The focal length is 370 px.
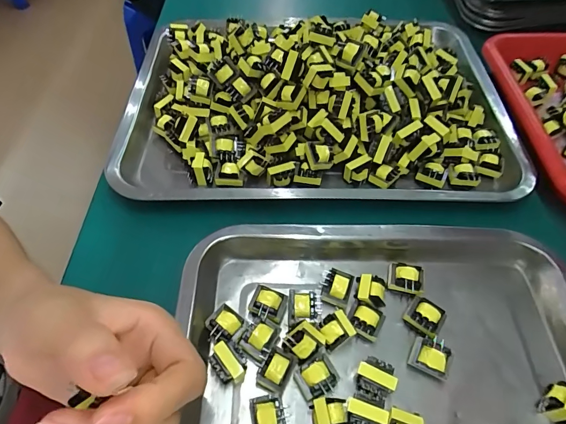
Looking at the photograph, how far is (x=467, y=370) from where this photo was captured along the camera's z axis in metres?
0.254

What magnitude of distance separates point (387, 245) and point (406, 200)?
0.049 metres

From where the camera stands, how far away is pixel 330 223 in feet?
0.961

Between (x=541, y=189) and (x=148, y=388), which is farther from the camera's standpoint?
(x=541, y=189)

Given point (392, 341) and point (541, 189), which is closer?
point (392, 341)

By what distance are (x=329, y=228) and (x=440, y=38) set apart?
33.3 centimetres

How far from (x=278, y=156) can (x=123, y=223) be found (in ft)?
0.482

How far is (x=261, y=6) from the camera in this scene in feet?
2.024

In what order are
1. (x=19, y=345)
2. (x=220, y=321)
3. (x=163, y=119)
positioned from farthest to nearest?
(x=163, y=119) → (x=220, y=321) → (x=19, y=345)

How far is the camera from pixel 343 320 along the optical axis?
24.9 cm

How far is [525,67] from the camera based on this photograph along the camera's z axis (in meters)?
0.414

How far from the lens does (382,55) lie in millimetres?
369

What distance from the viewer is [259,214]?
0.302m

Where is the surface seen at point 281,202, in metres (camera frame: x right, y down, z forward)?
(-0.001, -0.008, 0.311)

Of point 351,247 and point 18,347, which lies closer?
point 18,347

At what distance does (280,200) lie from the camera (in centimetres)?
31.1

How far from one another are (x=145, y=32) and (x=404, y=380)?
128.3 cm

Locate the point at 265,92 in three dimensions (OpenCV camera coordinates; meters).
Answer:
(-0.017, -0.112, 0.342)

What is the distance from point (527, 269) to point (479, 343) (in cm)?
7.4

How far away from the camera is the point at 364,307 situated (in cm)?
26.1

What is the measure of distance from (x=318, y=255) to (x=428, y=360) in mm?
105

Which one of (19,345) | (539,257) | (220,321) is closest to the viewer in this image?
(19,345)

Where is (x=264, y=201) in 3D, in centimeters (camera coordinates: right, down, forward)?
(-1.6, -0.9, 31.1)
